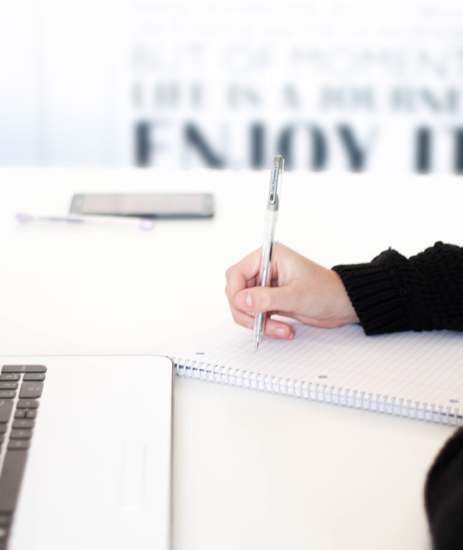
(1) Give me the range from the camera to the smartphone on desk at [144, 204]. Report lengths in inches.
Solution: 39.9in
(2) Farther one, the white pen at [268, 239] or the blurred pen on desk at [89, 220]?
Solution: the blurred pen on desk
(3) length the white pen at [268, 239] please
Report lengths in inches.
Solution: 5.4in
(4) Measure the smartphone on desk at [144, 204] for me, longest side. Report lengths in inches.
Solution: 5.7in
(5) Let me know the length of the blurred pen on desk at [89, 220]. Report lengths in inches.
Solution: 5.2in
